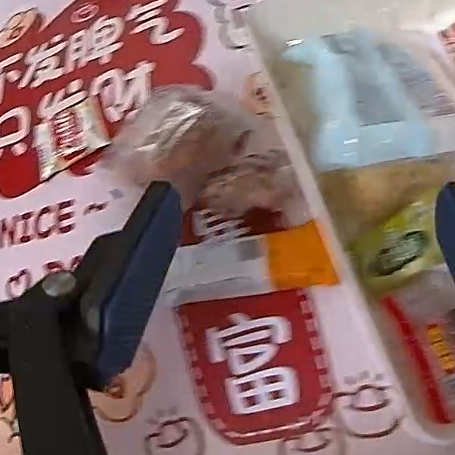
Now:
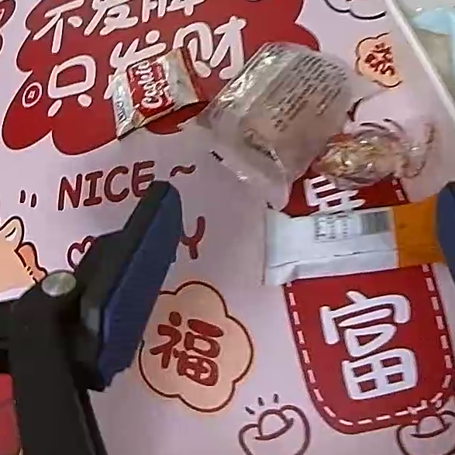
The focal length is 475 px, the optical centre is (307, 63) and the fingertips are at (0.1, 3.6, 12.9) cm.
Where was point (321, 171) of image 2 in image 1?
[207, 203]
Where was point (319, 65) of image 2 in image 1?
[198, 105]
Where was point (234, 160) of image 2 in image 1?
[128, 197]
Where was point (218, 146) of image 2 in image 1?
[119, 184]
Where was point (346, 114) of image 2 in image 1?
[232, 147]
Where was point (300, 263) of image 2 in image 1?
[187, 288]
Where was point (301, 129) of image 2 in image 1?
[181, 166]
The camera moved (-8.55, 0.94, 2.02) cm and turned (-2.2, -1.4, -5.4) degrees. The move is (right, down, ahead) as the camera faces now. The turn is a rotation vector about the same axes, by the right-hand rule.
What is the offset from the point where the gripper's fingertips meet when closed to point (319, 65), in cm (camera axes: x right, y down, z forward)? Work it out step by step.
Same point in image 1: (198, 105)
Lens distortion: small
Without the rotation = (198, 105) rotated by (2.2, 1.4, 5.4) degrees = (208, 77)
Shift in x = 208 − 319 = -111 px
Pixels from centre = 208 − 307 = -99 px
Depth = (focal length × move right − pixels from centre × move ahead) / shift = (475 × (-8.55) − (-99) × 2.02) / (-111) = (-4061.25 − (-199.98)) / (-111) = -3861.27 / (-111) = 34.8 cm
Right of the camera = (x − centre x) × depth / focal length = (319 − 307) × 34.8 / 475 = 0.9 cm
Down from the camera = (y − centre y) × depth / focal length = (65 − 63) × 34.8 / 475 = 0.1 cm
From the fingertips = (right, down, depth) − fingertips = (0.9, 0.1, 34.8) − (0.1, 3.6, 12.9) = (0.8, -3.5, 21.9) cm
Between the fingers? no
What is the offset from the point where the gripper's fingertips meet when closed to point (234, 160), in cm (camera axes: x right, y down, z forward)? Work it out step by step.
Same point in image 1: (128, 197)
Lens distortion: too large to triangulate
Depth ≈ 31.8 cm
Right of the camera ≈ -5.0 cm
Down from the camera ≈ 6.7 cm
From the fingertips = (right, down, depth) − fingertips = (-5.0, 6.7, 31.8) − (0.1, 3.6, 12.9) = (-5.1, 3.1, 18.9) cm
Between the fingers? no
